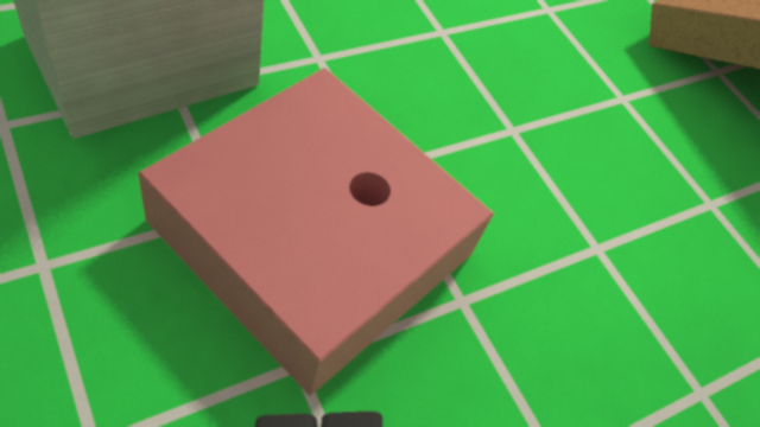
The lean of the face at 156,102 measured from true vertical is 0 deg.
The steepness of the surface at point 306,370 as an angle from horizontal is 90 deg.
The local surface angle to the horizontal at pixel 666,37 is 90 deg.
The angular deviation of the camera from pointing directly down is 36 deg.
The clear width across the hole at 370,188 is 1 cm.
